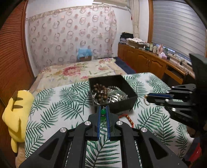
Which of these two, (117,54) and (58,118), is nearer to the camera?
(58,118)

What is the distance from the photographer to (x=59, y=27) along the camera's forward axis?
1.23 meters

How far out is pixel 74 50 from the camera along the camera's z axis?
1.74 metres

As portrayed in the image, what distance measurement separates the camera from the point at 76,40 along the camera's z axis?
161.4cm

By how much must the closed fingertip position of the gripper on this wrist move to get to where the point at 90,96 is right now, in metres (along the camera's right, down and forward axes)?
(-0.047, -0.003, 0.157)

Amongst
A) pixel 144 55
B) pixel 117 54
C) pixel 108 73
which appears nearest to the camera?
pixel 108 73

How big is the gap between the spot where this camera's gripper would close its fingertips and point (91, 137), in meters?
0.07

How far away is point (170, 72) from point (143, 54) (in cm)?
66.4

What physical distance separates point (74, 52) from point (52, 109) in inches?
75.05

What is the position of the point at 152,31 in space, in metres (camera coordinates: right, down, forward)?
(1.201, -1.359, 1.281)

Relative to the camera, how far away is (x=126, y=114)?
0.23 metres

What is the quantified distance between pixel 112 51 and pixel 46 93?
7.215 ft

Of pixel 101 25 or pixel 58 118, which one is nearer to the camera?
pixel 58 118

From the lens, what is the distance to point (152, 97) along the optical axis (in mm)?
143

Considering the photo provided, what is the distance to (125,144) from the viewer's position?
0.05 metres

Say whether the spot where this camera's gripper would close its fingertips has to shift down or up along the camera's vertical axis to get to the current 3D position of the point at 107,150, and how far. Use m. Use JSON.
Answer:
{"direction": "down", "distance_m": 0.114}

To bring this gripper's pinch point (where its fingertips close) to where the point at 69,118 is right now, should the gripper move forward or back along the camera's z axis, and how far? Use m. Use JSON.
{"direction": "forward", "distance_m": 0.081}

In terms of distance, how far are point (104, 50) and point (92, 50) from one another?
32.3 centimetres

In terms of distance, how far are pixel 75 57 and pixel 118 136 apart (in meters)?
2.10

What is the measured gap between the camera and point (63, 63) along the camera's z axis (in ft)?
5.93

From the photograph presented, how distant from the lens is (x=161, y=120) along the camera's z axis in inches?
7.84

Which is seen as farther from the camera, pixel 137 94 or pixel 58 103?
pixel 137 94

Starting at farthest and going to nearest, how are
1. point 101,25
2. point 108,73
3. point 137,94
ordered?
point 101,25, point 108,73, point 137,94

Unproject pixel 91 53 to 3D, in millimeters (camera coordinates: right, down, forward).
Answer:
(-296, -865, 1861)

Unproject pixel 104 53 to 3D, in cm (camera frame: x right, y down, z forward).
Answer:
(4.0, -95.6, 203.8)

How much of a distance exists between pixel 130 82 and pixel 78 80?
2.156 ft

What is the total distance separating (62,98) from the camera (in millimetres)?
273
